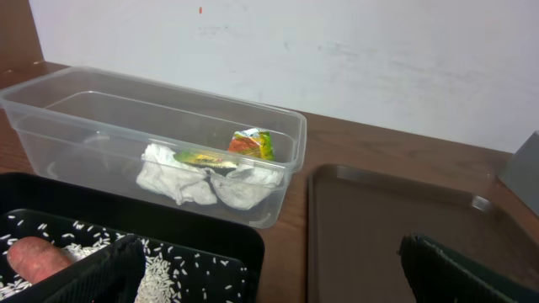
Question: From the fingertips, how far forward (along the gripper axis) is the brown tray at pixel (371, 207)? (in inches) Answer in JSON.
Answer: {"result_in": 9.2}

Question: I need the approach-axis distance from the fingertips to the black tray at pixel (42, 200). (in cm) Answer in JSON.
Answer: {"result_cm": 15.0}

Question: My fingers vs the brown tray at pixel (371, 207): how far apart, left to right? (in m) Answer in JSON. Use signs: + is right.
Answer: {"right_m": 0.138}

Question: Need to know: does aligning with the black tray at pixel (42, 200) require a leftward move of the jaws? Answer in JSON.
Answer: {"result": true}

